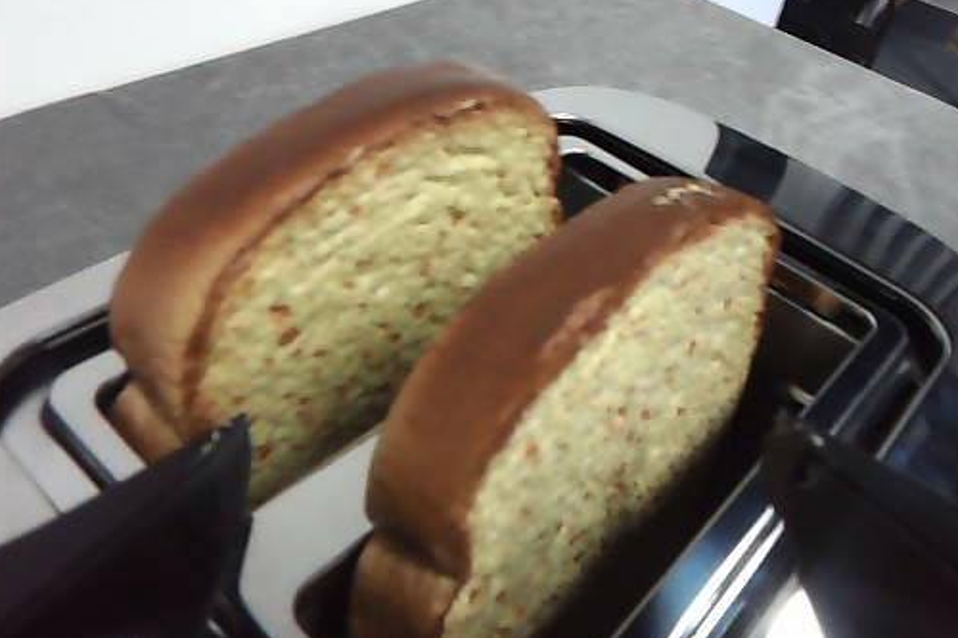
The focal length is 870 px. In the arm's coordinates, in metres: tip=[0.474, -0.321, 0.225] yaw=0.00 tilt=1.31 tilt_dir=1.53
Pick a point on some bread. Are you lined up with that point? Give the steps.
Bread: pixel (564, 420)
Spot straight below the gripper: (510, 443)
Offset right in the image ≈ 0.007 m
Offset up in the image ≈ -0.003 m
Image right, in the arm's axes = (cos(yaw), sin(yaw)) = (cos(0.00), sin(0.00)) = (1.000, 0.000)
Image up, in the arm's axes = (-sin(yaw), cos(yaw)) = (0.000, 1.000)
Move = offset right × image right + offset up × image up = 0.007 × (1.000, 0.000) + (-0.003) × (0.000, 1.000) = (0.007, -0.003) m
Goal = tip + move = (0.474, -0.321) + (0.007, -0.003) = (0.481, -0.324) m
Length of the move = √(0.007² + (-0.003)²) = 0.008 m
Lined up (within 0.02 m)? 0.008 < 0.02, so yes
